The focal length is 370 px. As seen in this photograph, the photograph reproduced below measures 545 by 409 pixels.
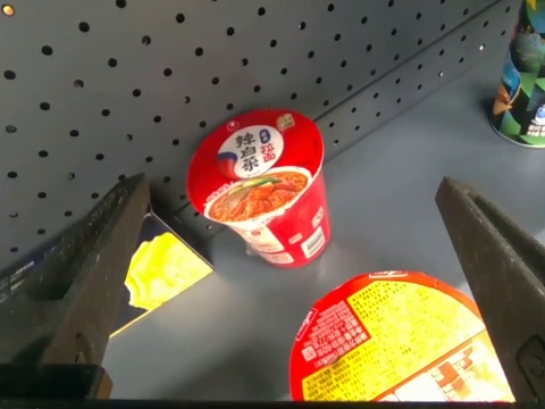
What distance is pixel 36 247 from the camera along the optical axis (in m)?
0.287

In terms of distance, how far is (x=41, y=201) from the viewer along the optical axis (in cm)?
26.5

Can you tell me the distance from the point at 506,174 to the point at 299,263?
18.5cm

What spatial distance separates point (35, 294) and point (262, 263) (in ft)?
0.868

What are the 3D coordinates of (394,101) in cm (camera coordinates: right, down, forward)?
(11.8, -9.9, 36.8)

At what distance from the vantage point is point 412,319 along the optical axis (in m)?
0.169

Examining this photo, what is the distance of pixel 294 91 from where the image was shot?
0.307 metres

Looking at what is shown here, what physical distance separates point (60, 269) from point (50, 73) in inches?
7.08

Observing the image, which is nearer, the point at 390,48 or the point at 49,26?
the point at 49,26

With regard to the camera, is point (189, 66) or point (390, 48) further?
point (390, 48)

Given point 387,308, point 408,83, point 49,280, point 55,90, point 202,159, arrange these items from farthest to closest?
point 408,83, point 202,159, point 55,90, point 387,308, point 49,280

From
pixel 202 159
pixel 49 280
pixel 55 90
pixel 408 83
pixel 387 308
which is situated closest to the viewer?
pixel 49 280

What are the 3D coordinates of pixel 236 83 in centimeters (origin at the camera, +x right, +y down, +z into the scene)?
(-2.6, -8.9, 27.8)

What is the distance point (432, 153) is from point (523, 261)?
279mm

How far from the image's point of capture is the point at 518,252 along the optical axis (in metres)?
0.092

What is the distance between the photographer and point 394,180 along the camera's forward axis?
344 mm

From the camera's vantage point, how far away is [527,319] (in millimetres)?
83

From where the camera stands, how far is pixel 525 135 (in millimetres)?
309

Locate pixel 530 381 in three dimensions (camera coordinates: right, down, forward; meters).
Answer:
(0.056, 0.038, 0.083)

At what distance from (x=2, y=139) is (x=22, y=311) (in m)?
0.202

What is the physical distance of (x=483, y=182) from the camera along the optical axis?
12.46 inches

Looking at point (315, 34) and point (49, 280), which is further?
point (315, 34)

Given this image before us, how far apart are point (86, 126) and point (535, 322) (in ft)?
0.837
